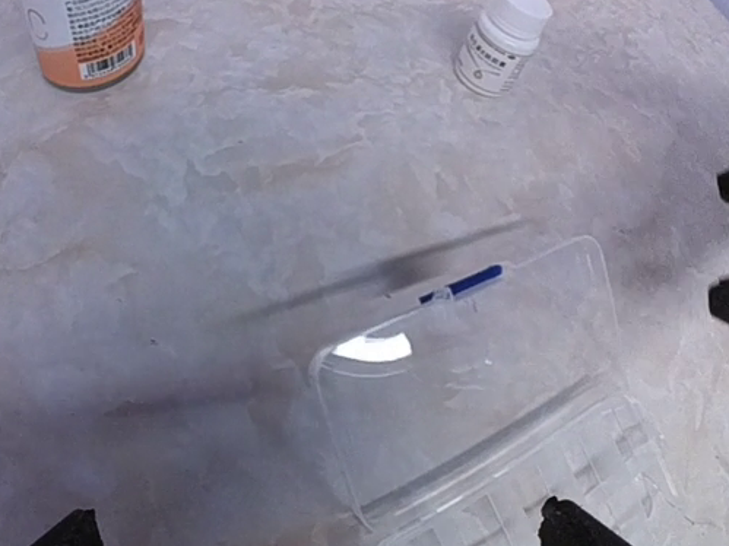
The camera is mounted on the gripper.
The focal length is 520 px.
Input: Is the strip of image to the left of the lid at [520, 8] narrower than the strip to its right?
Output: no
Input: Suppose a hand presses on the camera-view left side of the lid at [520, 8] and shoves it sideways; will the lid at [520, 8] go toward the gripper or away from the gripper?
Output: away from the gripper
